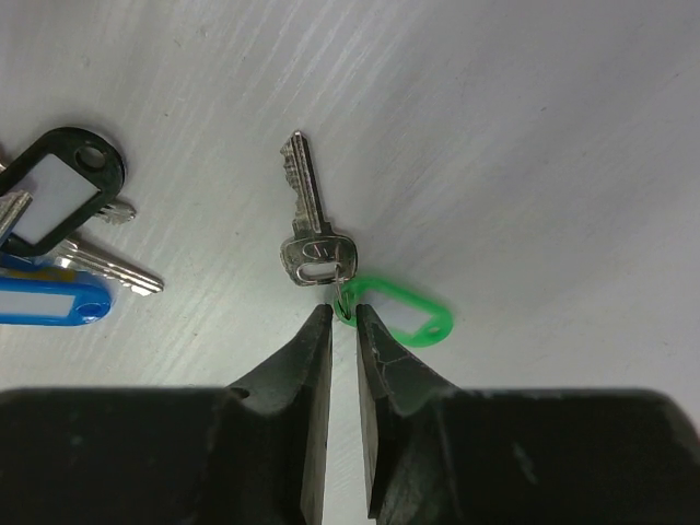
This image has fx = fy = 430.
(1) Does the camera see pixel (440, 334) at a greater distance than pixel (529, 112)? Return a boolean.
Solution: True
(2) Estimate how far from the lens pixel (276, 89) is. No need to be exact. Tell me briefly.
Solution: Roughly 106 mm from the viewpoint.
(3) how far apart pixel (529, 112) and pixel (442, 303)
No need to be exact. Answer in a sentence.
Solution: It comes to 72 mm.
